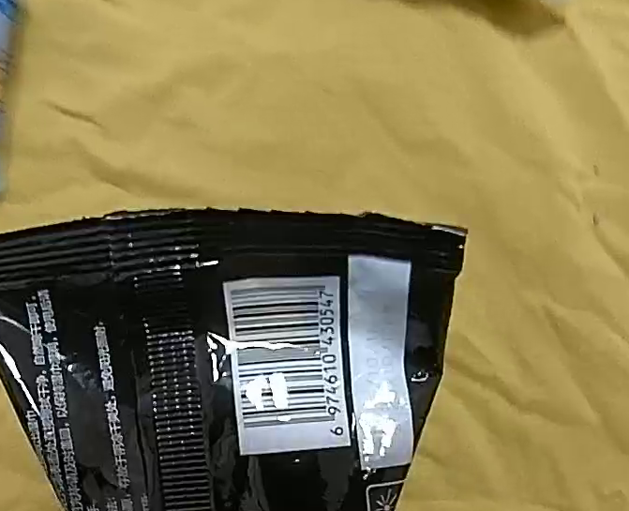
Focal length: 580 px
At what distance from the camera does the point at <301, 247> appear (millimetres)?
87 mm.

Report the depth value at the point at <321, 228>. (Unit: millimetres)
88 mm.

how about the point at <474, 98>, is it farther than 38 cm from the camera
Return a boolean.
False

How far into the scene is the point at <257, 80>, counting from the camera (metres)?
0.165 m.

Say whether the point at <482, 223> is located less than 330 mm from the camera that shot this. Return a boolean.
True

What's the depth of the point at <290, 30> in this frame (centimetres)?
16.9 cm.

